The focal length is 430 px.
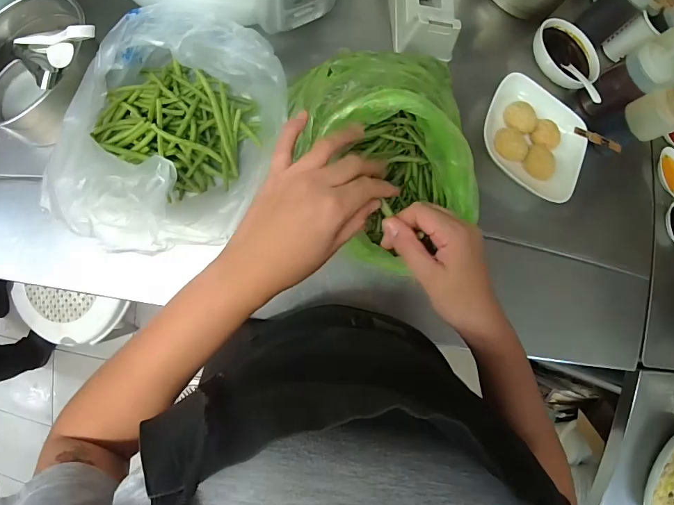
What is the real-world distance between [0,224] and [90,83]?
0.837 feet

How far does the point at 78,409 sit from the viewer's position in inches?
11.16

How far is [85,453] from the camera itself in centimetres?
25.5

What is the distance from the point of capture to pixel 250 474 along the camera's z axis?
0.566 feet

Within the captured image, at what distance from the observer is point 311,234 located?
303mm

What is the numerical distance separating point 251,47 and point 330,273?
26.7 centimetres

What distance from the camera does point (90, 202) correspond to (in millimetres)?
350

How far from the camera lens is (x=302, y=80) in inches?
18.05

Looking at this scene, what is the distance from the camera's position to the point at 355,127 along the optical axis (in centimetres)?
35.9

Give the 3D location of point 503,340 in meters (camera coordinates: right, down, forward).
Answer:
(0.137, 0.067, 0.325)

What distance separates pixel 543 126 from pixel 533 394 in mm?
353

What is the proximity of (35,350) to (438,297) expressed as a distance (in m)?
1.265

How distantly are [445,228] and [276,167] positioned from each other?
0.461 ft

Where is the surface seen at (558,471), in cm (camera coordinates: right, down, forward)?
(21.1, 18.6, 31.3)

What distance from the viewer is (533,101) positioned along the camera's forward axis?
0.501m

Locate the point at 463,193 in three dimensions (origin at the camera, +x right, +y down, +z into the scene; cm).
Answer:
(13.9, -6.6, 45.2)

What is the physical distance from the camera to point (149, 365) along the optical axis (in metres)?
0.279
